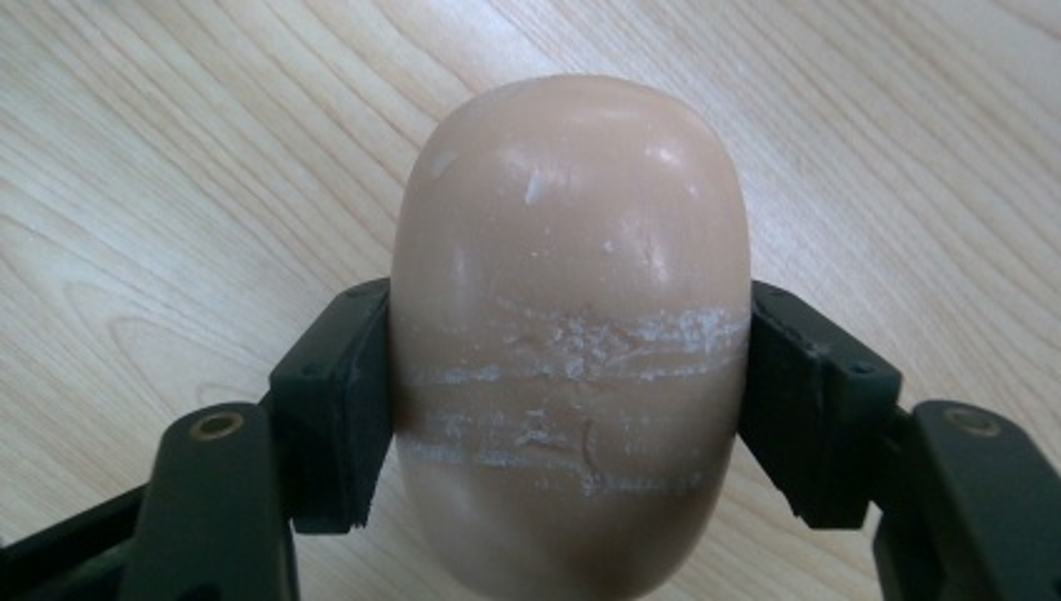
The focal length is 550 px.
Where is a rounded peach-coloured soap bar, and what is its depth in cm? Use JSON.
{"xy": [571, 279], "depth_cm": 7.4}
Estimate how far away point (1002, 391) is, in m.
0.150
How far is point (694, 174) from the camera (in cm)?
7.7
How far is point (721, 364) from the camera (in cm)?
8.1
